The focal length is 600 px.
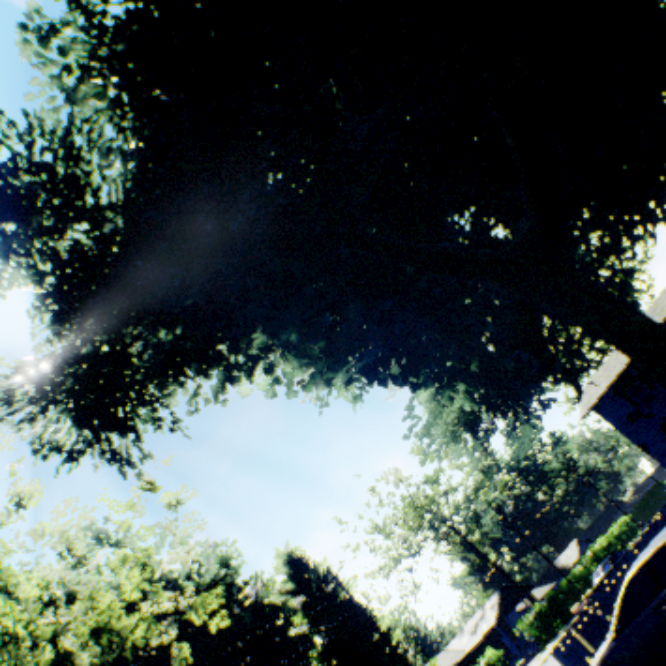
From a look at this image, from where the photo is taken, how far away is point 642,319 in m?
19.2

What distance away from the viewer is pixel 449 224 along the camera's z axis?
29.2 meters

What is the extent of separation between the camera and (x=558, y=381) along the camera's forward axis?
1066 inches

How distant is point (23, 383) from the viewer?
51.4 ft

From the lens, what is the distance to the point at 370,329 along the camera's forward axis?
2188cm

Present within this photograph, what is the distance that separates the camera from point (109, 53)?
1759 centimetres

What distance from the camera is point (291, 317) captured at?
18593 millimetres

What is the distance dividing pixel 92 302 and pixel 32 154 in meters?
7.85

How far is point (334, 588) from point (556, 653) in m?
29.9

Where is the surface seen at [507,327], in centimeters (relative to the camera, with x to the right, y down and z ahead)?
(737, -15, 2467)

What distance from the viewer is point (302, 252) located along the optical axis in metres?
19.7

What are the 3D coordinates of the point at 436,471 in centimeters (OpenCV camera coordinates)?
(1297, 1743, 7199)

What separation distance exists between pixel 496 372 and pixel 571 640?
1138cm

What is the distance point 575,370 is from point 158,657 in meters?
42.0

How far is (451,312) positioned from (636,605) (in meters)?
17.1

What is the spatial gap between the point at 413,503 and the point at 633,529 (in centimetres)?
2928

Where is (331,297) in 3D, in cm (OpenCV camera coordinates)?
(4, -99, 1894)

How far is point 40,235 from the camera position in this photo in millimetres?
18158
